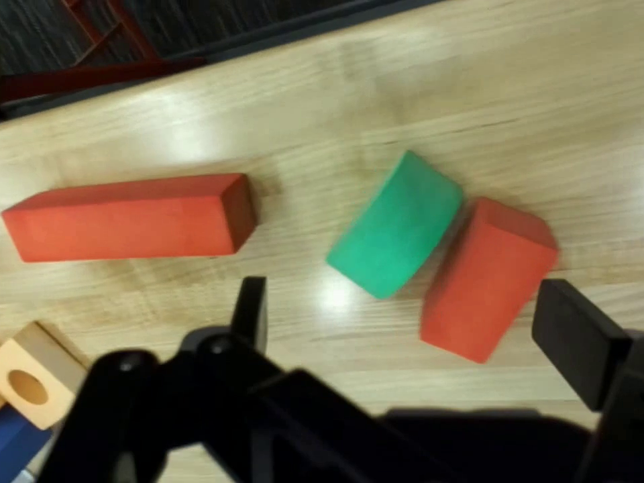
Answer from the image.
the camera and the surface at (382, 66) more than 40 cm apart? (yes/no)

No

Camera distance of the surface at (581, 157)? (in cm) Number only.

24.1

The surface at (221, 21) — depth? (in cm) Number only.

125.5

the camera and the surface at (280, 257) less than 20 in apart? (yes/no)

Yes

